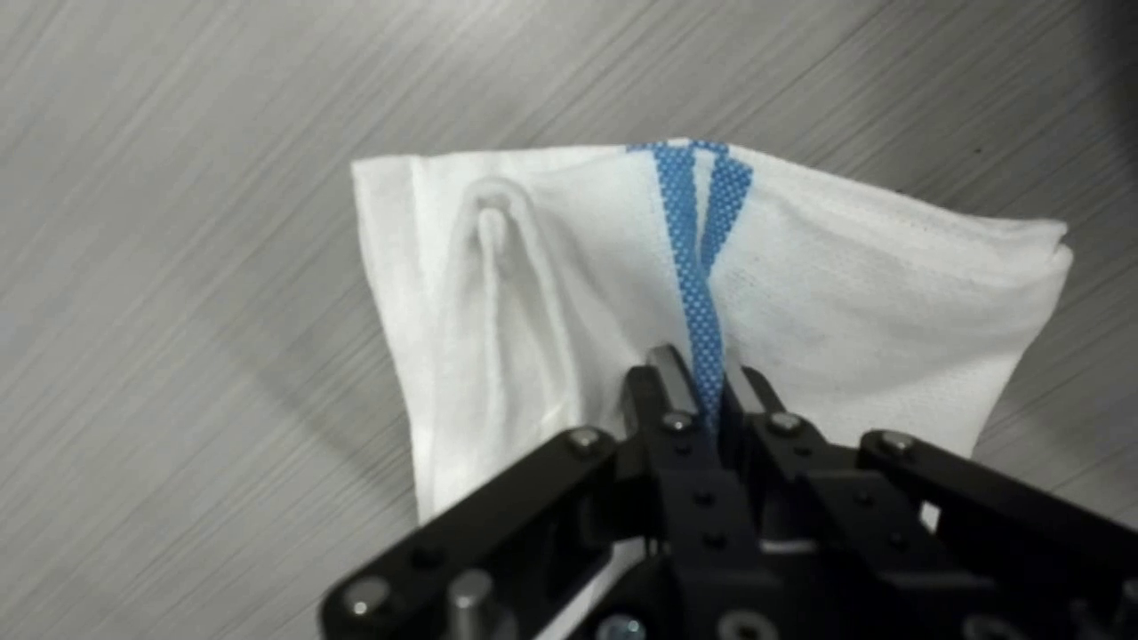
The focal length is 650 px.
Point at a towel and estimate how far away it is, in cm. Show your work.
Pixel: (558, 259)
Endpoints: (388, 340), (1070, 257)
Size in pixels = √((1070 - 388)² + (340 - 257)²) = 687 px
Physical size ≈ 16.9 cm
Depth = focal length · physical size / size in pixels = 650 · 16.9 / 687 = 16.0 cm
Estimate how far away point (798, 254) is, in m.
0.159
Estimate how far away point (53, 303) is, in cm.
19.7
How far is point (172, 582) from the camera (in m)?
0.225
